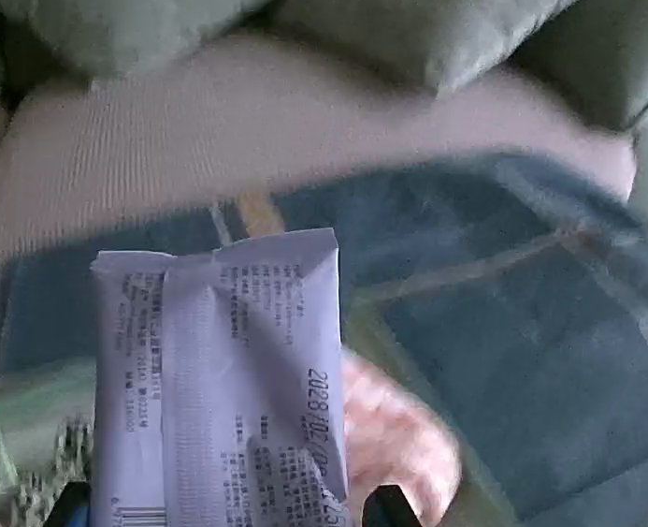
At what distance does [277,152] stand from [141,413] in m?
0.478

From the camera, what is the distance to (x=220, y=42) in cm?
80.9

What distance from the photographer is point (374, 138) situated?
0.584 m

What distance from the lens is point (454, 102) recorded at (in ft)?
2.096

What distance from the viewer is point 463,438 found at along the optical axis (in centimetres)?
29.6

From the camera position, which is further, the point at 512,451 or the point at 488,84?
the point at 488,84

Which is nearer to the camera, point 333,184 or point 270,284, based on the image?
point 270,284

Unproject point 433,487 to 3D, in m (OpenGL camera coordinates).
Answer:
(0.049, -0.093, -0.231)

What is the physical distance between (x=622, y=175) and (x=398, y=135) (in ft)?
1.020

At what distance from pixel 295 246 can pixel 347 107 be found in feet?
1.707

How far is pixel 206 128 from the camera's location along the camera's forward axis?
1.983ft

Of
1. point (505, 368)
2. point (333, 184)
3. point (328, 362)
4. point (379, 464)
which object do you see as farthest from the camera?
point (333, 184)

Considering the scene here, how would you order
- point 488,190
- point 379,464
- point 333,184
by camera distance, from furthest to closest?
point 333,184, point 488,190, point 379,464

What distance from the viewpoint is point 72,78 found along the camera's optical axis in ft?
2.587

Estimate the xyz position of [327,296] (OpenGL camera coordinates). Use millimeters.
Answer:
(1, -7, -127)

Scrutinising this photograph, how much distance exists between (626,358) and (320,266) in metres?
0.281

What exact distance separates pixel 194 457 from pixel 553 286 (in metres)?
0.327

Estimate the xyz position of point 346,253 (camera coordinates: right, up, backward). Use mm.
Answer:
(17, 8, -425)

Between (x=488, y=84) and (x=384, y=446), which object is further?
(x=488, y=84)

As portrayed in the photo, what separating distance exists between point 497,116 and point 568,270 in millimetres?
298

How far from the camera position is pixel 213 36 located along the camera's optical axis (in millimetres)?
813

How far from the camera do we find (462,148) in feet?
1.917

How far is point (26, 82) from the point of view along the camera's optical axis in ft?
2.969
